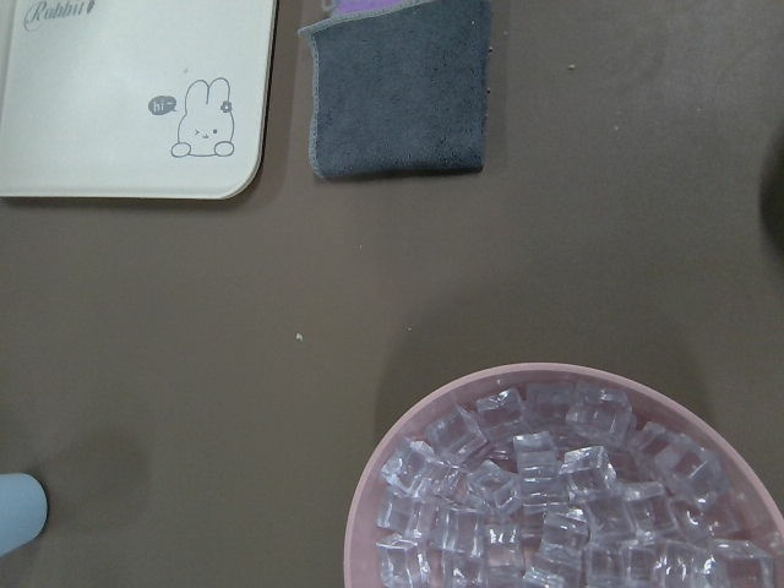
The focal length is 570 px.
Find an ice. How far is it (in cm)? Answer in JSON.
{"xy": [401, 556], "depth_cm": 30.4}
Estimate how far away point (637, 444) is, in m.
0.279
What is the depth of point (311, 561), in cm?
39.5
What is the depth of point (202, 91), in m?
0.453
